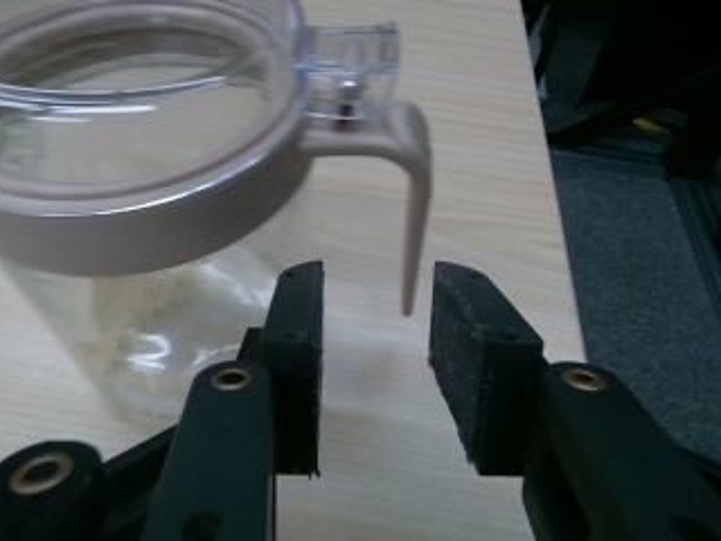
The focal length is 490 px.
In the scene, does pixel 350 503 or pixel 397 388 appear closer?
pixel 350 503

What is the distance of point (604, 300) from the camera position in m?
1.052

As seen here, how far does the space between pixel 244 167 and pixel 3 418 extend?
0.128 meters

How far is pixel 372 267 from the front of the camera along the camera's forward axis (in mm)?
198

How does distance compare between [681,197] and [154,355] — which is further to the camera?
[681,197]

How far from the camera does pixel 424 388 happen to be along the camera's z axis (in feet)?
0.547

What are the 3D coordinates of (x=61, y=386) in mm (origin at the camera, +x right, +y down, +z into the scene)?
(-99, 38, 156)

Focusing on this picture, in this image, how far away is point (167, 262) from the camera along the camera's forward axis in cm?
8.8

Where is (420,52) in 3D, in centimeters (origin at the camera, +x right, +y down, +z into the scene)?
(3.7, -13.6, 30.8)

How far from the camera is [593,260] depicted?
1.119m

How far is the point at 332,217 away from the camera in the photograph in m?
0.213

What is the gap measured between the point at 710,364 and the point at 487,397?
3.698 feet

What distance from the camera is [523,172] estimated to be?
0.242 meters

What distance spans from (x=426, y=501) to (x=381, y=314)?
2.59 inches

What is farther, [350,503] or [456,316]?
[350,503]

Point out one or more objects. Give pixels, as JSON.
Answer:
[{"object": "jar", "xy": [116, 147]}]

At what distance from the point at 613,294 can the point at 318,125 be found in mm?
1111

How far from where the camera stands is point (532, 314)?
189mm
